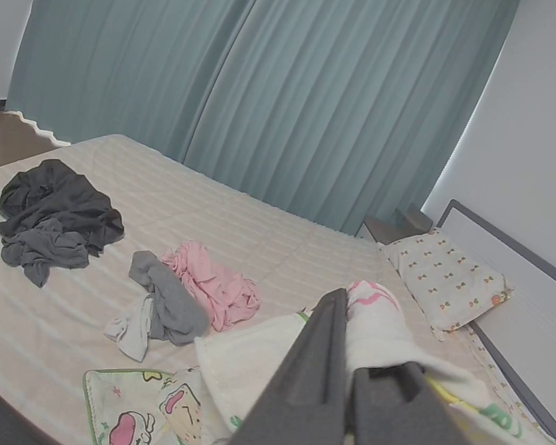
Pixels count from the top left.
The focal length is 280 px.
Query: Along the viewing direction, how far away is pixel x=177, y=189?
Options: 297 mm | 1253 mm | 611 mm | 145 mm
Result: 1253 mm
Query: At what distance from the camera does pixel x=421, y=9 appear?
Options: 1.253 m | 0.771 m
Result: 1.253 m
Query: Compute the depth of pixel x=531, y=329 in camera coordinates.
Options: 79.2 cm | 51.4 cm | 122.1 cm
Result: 79.2 cm
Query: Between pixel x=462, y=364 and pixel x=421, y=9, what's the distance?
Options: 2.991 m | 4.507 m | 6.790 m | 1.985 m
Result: 1.985 m
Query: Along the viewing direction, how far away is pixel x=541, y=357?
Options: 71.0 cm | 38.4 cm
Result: 71.0 cm
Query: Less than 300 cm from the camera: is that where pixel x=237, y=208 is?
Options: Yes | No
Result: Yes
